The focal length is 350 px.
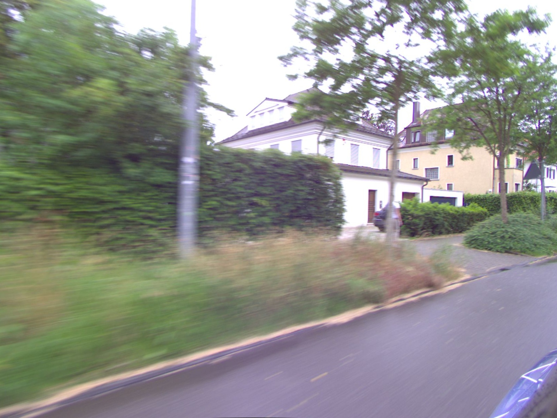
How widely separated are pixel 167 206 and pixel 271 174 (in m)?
3.01

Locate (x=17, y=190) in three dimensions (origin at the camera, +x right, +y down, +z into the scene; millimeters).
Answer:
(-4482, -307, 5636)

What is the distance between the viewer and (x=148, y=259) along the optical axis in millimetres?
7417

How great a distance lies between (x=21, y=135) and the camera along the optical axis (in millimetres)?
5867

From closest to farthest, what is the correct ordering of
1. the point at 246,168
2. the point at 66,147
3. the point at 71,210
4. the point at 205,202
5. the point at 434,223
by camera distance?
the point at 71,210, the point at 66,147, the point at 205,202, the point at 246,168, the point at 434,223

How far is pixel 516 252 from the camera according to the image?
11.7 meters

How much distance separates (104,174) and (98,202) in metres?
0.63

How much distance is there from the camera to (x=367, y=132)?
24.1 meters

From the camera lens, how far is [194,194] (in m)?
7.75

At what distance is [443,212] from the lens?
15542mm

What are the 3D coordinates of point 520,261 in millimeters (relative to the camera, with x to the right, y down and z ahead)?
(6717, 1401, 10134)

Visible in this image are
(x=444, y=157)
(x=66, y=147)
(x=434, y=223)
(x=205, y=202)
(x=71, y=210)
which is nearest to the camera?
(x=71, y=210)

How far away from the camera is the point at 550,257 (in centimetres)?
1124

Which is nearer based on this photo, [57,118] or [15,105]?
[57,118]

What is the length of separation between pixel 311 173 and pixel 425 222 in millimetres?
7512

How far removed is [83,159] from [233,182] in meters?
3.37

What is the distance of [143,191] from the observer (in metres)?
7.23

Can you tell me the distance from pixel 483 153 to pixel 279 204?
3419 centimetres

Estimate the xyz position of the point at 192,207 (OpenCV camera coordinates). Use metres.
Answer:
(-1.85, -0.02, 7.33)

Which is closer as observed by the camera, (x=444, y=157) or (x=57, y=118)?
(x=57, y=118)

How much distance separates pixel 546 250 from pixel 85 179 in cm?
1351

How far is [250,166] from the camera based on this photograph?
8853 millimetres

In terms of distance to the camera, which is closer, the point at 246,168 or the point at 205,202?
the point at 205,202
